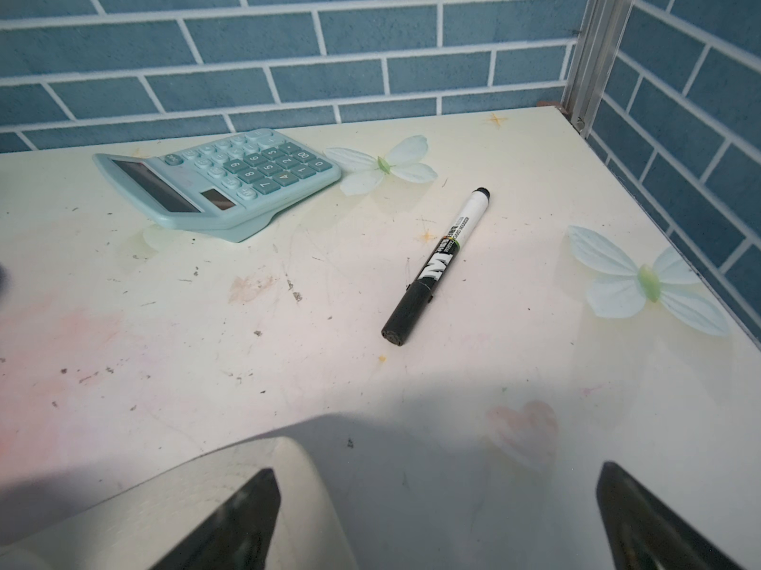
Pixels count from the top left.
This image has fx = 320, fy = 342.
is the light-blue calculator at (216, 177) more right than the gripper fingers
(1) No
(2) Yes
1
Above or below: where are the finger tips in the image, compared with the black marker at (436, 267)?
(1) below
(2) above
1
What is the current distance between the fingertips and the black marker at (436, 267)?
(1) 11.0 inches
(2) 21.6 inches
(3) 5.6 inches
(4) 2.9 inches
3
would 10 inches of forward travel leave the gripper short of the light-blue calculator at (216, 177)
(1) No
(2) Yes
1
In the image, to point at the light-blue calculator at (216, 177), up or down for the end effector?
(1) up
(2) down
1
